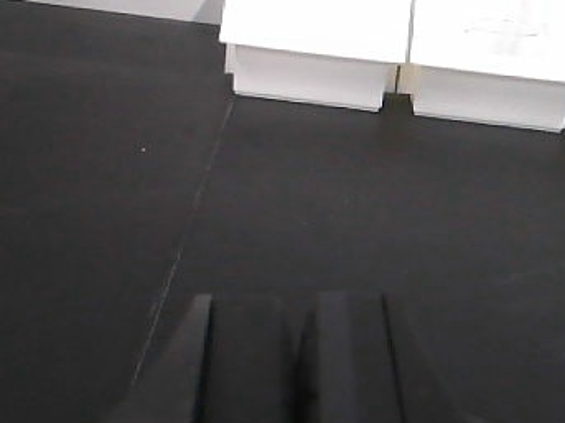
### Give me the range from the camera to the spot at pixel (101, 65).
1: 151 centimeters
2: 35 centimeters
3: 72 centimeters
3

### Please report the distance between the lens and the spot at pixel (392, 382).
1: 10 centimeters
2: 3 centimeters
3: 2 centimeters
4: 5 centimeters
1

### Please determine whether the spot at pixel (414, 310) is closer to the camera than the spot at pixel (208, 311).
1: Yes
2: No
2

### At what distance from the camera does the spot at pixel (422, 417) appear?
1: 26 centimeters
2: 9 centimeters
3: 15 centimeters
2

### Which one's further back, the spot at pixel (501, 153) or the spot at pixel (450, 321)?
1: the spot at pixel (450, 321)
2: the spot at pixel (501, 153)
2

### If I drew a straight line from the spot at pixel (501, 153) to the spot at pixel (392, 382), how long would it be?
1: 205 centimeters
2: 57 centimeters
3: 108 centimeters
2

